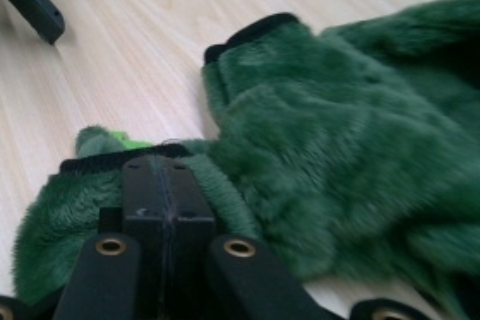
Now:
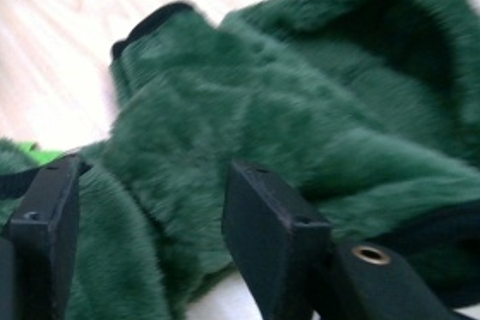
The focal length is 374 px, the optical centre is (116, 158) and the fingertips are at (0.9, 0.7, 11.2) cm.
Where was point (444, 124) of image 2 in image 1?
out of view
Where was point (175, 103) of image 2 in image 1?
[287, 108]
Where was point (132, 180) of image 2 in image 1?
[240, 175]
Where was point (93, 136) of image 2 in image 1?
[181, 130]
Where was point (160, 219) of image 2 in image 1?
[266, 218]
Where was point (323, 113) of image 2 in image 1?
[445, 139]
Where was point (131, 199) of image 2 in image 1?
[237, 193]
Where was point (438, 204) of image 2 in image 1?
out of view
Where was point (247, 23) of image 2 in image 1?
[346, 40]
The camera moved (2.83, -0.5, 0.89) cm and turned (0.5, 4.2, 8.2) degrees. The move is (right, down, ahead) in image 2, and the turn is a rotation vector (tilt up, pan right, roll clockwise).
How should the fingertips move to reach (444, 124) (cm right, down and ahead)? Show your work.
Same point in image 1: out of view, so can't triangulate
Depth by eye: about 16.6 cm
Right of the camera: about 14.7 cm
Down from the camera: about -1.6 cm
Offset = (right, down, depth) - fingertips = (14.7, -1.6, 16.6) - (0.9, 0.7, 11.2) = (13.8, -2.3, 5.4) cm
Between the fingers? no
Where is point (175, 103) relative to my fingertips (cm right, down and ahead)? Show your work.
Same point in image 1: (287, 108)
Lens distortion: small
Corrected for the turn = (287, 108) rotated by (-0.5, -4.2, -8.2) degrees = (246, 91)
Parallax in x = 246 - 175 = 71 px
Pixels from centre = 246 - 116 = 130 px
Depth = (focal length * move right - pixels from centre * move ahead) / parallax = (374 * 2.83 - 130 * 0.89) / 71 = (1058.42 - 115.7) / 71 = 942.72 / 71 = 13.3 cm
Right of the camera = (x - centre x) * depth / focal length = (175 - 116) * 13.3 / 374 = 2.1 cm
Down from the camera = (y - centre y) * depth / focal length = (103 - 158) * 13.3 / 374 = -2.0 cm
Offset = (right, down, depth) - fingertips = (2.1, -2.0, 13.3) - (0.9, 0.7, 11.2) = (1.2, -2.7, 2.1) cm
Between the fingers? no
